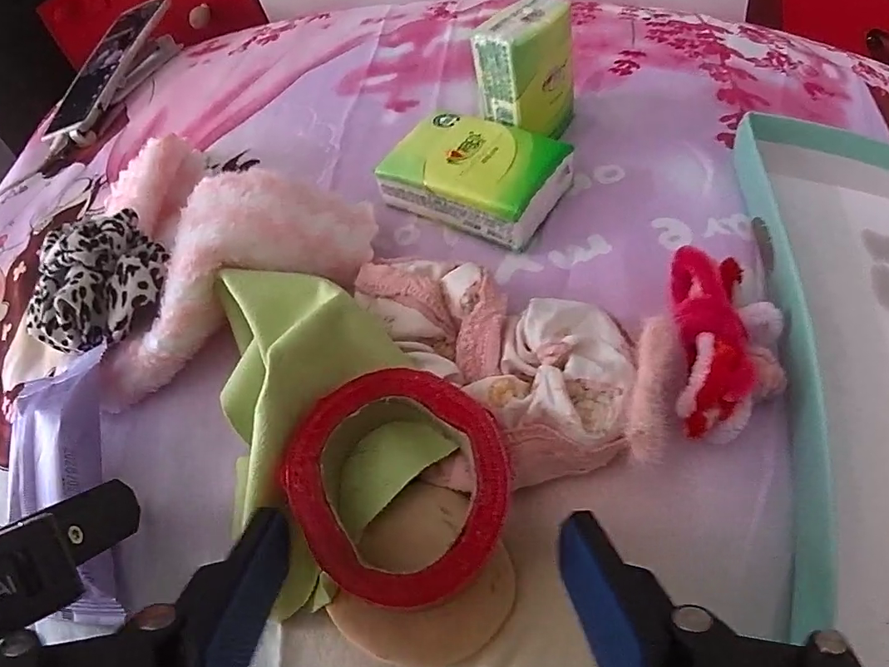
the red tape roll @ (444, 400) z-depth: 12.3 centimeters
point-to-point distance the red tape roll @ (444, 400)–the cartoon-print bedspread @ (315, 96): 22.5 centimeters
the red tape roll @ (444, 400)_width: 5.0 centimeters
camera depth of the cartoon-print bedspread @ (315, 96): 25.7 centimeters
